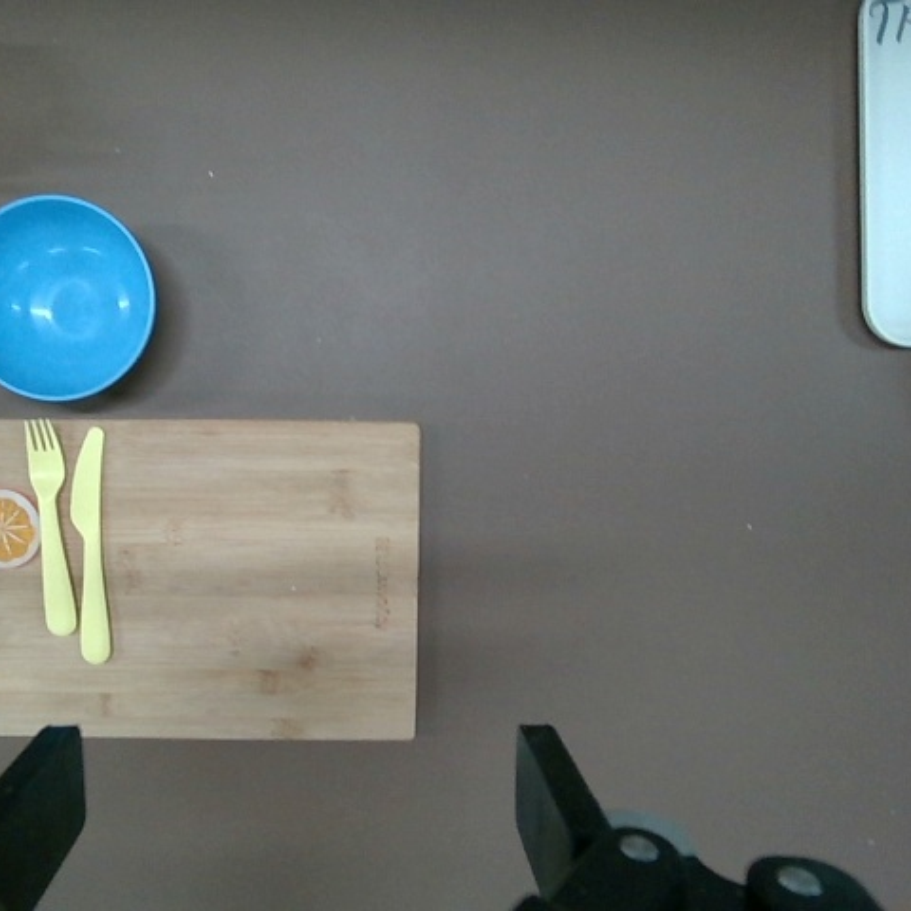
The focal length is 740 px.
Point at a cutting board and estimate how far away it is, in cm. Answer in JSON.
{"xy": [262, 536], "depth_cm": 53.9}
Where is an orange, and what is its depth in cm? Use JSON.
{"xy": [2, 520], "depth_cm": 53.3}
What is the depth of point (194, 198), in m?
0.533
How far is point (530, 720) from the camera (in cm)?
56.0
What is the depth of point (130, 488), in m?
0.536
